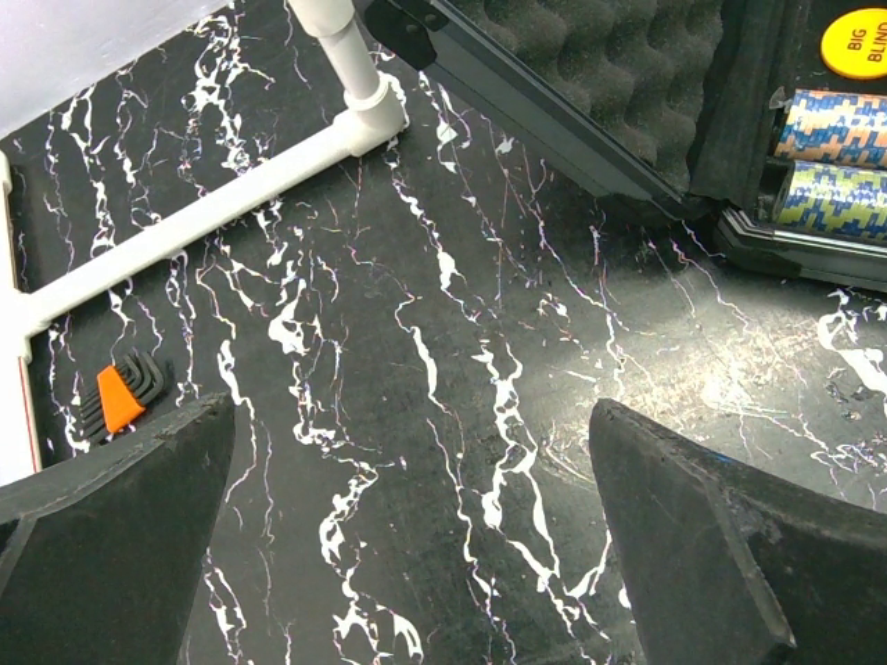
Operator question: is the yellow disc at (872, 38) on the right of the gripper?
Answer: Yes.
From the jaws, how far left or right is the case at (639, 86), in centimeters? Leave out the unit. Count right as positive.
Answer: 11.7
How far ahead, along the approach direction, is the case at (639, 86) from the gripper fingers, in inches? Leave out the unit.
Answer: 8.5
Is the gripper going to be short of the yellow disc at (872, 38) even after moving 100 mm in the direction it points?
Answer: Yes.
